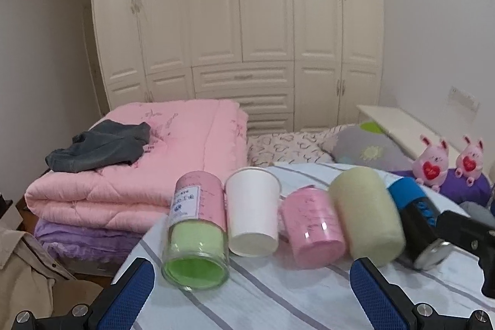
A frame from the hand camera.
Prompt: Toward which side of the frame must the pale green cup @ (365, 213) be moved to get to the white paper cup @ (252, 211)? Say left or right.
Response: left

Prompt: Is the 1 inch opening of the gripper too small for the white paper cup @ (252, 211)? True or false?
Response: true

